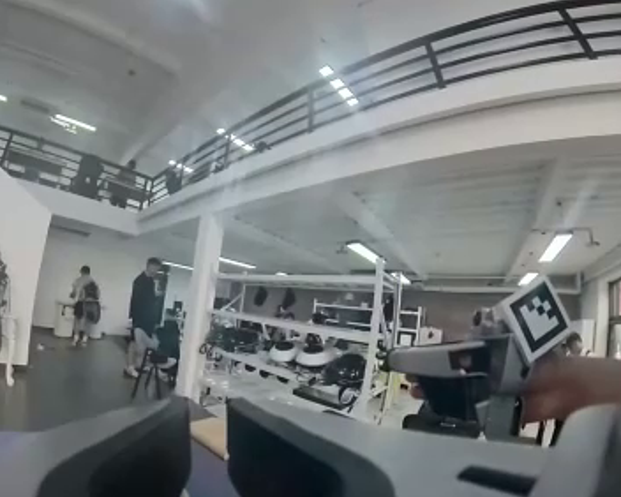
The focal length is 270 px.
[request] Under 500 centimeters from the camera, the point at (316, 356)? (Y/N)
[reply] Y.
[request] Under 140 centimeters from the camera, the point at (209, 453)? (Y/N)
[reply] Y.
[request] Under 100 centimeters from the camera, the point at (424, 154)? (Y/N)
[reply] N.
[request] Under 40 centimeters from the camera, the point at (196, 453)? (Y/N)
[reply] N.
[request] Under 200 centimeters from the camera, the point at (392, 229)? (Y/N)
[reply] N.
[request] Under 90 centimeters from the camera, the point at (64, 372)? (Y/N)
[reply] N.
